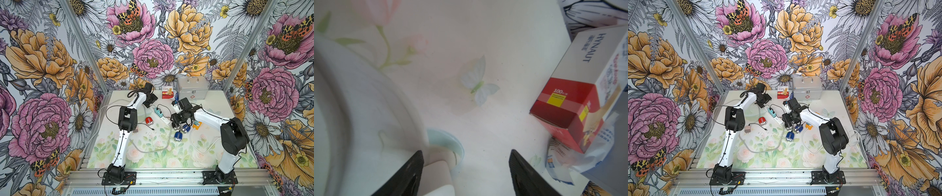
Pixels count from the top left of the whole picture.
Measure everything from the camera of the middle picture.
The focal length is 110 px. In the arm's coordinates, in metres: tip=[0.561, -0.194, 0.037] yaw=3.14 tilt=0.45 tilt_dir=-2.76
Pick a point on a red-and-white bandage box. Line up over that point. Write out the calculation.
Red-and-white bandage box: pixel (568, 101)
Where the gripper would land: (458, 139)
Offset right in the image: about 0.127 m
Offset up in the image: about 0.030 m
Image right, in the arm's axes = (cos(yaw), sin(yaw)) = (cos(3.14), sin(3.14)) = (-1.000, 0.002)
Image up, in the arm's axes = (-sin(yaw), cos(yaw)) = (-0.002, -1.000)
Move = offset right * image right + offset up * image up = 0.127 * (-1.000, 0.002) + 0.030 * (-0.002, -1.000) = (-0.127, -0.030) m
New position = tip + move = (0.561, -0.194) + (-0.127, -0.030) = (0.434, -0.224) m
Distance to move = sqrt((-0.127)^2 + (-0.030)^2) = 0.130 m
Already lined up (within 0.02 m)? 0.130 >= 0.02, so no
